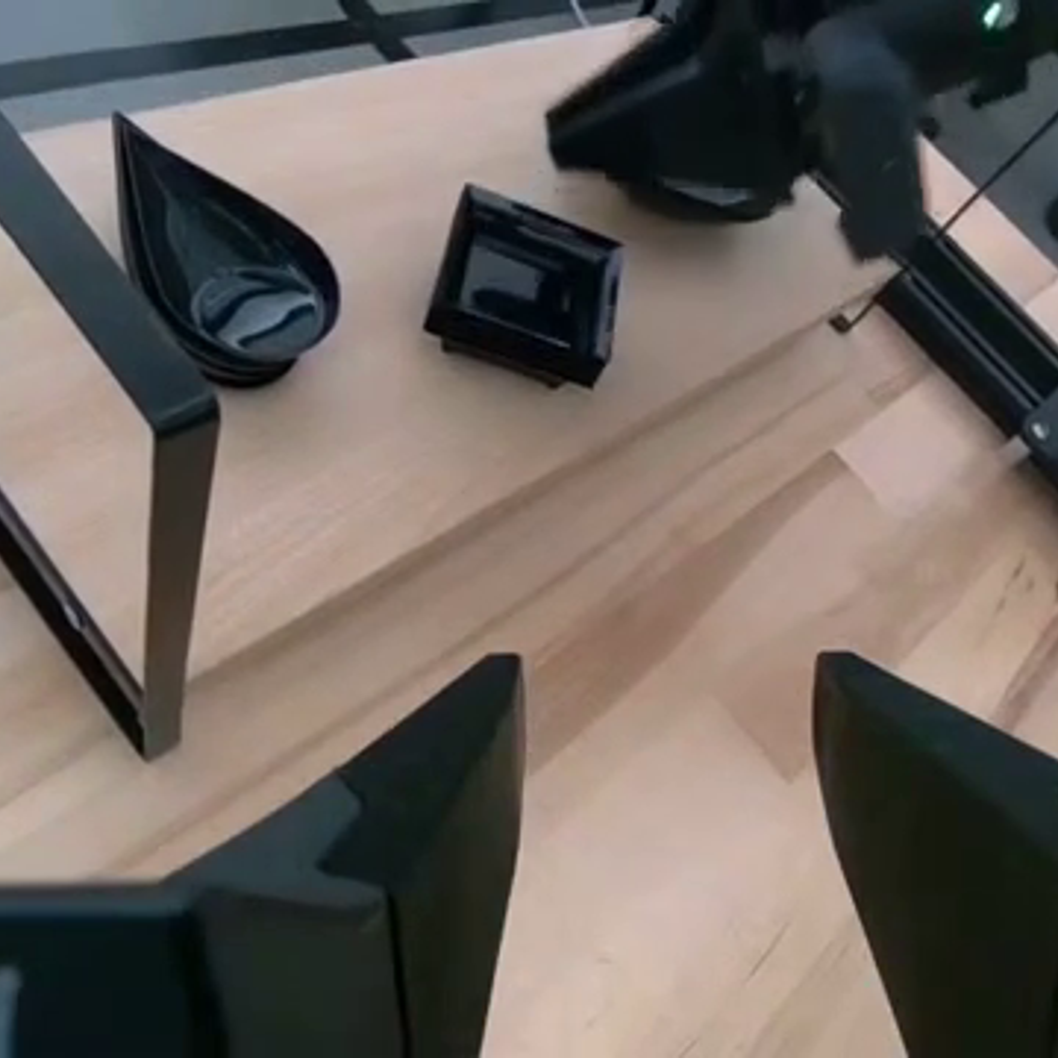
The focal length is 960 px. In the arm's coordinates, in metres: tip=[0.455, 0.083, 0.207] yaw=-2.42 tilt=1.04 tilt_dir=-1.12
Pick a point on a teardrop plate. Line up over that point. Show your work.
Teardrop plate: pixel (224, 248)
Where the gripper would land: (319, 1010)
Error right in the picture ≈ -0.078 m
Error up in the picture ≈ 0.200 m
Picture right, in the arm's axes = (cos(yaw), sin(yaw)) = (cos(-2.42), sin(-2.42)) = (-0.751, -0.661)
Picture up, in the arm's axes = (-sin(yaw), cos(yaw)) = (0.661, -0.751)
Move = error right * picture right + error up * picture up = -0.078 * (-0.751, -0.661) + 0.200 * (0.661, -0.751) = (0.191, -0.099) m
Target = tip + move = (0.455, 0.083) + (0.191, -0.099) = (0.646, -0.016) m
Distance to move = sqrt(0.191^2 + (-0.099)^2) = 0.215 m
Lined up before moving (within 0.02 m)? 0.215 >= 0.02, so no
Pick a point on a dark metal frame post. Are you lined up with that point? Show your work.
Dark metal frame post: pixel (174, 559)
Where the gripper would land: (319, 1010)
Error right in the picture ≈ -0.061 m
Error up in the picture ≈ 0.050 m
Picture right, in the arm's axes = (cos(yaw), sin(yaw)) = (cos(-2.42), sin(-2.42)) = (-0.751, -0.661)
Picture up, in the arm's axes = (-sin(yaw), cos(yaw)) = (0.661, -0.751)
Move = error right * picture right + error up * picture up = -0.061 * (-0.751, -0.661) + 0.050 * (0.661, -0.751) = (0.079, 0.003) m
Target = tip + move = (0.455, 0.083) + (0.079, 0.003) = (0.534, 0.086) m
Distance to move = sqrt(0.079^2 + 0.003^2) = 0.079 m
Lined up (within 0.02 m)? 0.079 >= 0.02, so no
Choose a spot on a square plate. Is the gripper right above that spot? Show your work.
Square plate: pixel (527, 283)
Where the gripper would land: (319, 1010)
Error right in the picture ≈ 0.021 m
Error up in the picture ≈ 0.230 m
Picture right, in the arm's axes = (cos(yaw), sin(yaw)) = (cos(-2.42), sin(-2.42)) = (-0.751, -0.661)
Picture up, in the arm's axes = (-sin(yaw), cos(yaw)) = (0.661, -0.751)
Move = error right * picture right + error up * picture up = 0.021 * (-0.751, -0.661) + 0.230 * (0.661, -0.751) = (0.136, -0.187) m
Target = tip + move = (0.455, 0.083) + (0.136, -0.187) = (0.591, -0.104) m
Distance to move = sqrt(0.136^2 + (-0.187)^2) = 0.231 m
Lined up (within 0.02 m)? 0.231 >= 0.02, so no
